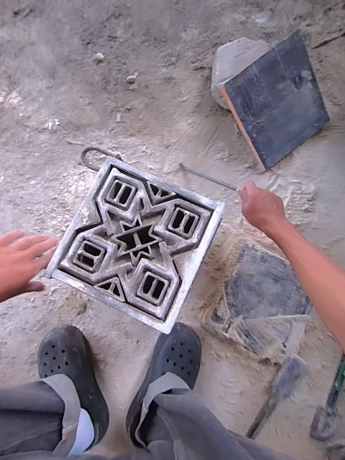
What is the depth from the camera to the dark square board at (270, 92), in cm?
56.7
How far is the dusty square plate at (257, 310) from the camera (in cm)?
56.3
